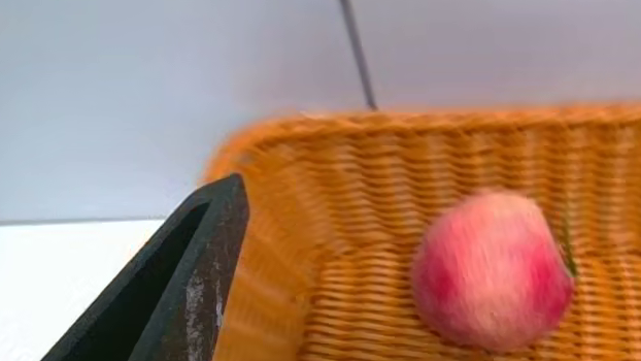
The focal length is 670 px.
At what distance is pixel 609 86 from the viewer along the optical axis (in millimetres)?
310

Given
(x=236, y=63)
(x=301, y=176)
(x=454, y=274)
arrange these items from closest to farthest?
(x=454, y=274), (x=236, y=63), (x=301, y=176)

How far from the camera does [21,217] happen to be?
1.559 ft

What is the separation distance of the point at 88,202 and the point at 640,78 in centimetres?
33.7

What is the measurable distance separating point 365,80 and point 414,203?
7.4 cm

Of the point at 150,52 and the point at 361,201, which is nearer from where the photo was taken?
the point at 150,52

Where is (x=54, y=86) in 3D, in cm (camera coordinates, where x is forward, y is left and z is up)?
(37.1, 13.3, 4.7)

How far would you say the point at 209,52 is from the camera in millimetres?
336

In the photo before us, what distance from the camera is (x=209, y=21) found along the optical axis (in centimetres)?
32.1

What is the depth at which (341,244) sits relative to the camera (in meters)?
0.387

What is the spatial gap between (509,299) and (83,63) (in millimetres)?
237

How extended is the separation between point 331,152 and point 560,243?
0.441ft

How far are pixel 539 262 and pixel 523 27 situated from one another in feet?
0.355

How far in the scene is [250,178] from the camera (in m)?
0.352

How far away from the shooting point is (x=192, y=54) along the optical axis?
0.338m

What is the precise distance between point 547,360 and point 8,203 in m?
0.349

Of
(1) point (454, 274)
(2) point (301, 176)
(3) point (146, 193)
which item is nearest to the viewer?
(1) point (454, 274)

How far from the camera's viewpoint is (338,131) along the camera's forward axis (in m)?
0.344

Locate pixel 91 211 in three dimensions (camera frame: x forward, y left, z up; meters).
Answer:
(0.459, 0.144, -0.021)

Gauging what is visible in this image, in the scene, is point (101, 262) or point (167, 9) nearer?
point (167, 9)

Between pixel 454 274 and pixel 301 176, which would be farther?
pixel 301 176

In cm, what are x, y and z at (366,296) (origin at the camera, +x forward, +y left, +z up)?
(37.1, -2.6, -6.5)

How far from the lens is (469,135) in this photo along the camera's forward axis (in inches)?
13.03
